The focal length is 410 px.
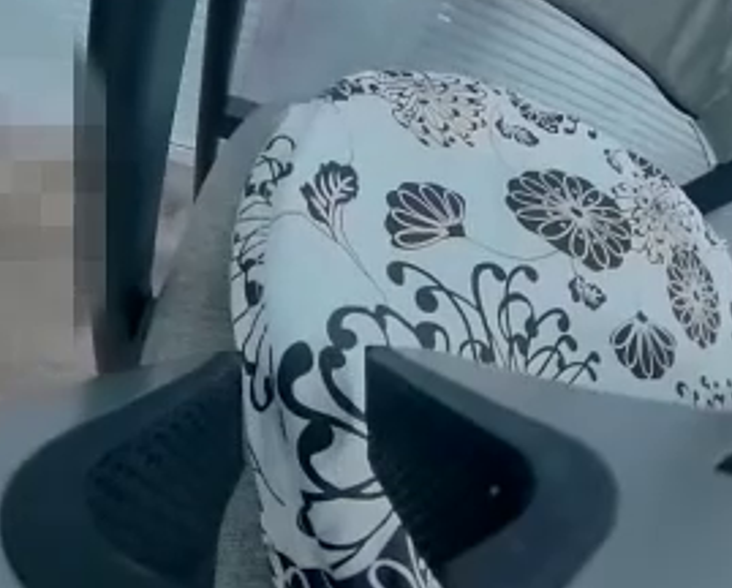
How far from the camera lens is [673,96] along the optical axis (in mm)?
331

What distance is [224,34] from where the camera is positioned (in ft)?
0.577

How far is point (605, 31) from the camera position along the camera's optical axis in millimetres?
320

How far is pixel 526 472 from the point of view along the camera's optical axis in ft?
0.225

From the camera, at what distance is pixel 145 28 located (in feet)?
0.233

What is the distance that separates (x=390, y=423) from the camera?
11.5 cm

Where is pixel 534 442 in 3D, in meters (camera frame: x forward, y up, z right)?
(0.074, -0.027, 0.029)

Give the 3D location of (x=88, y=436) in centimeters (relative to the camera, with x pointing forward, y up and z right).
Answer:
(6.7, -2.9, -4.8)

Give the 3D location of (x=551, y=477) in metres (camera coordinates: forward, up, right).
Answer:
(0.064, -0.029, 0.028)

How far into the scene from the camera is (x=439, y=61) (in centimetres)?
50.5

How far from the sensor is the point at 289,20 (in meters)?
0.431

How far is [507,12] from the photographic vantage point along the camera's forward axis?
1.455ft
